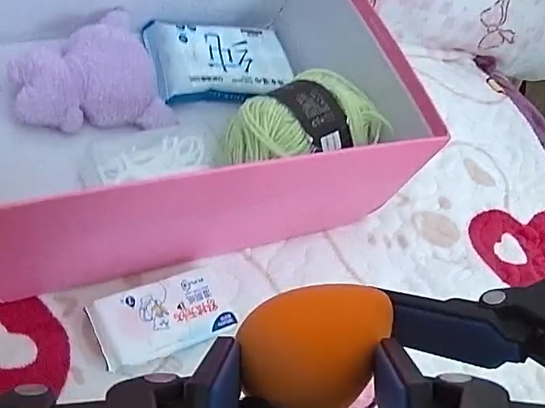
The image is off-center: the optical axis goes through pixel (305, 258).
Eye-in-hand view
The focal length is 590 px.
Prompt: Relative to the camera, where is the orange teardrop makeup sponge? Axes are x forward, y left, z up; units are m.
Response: 0.151, -0.001, -0.033

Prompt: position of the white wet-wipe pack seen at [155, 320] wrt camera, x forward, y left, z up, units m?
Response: 0.324, 0.084, -0.061

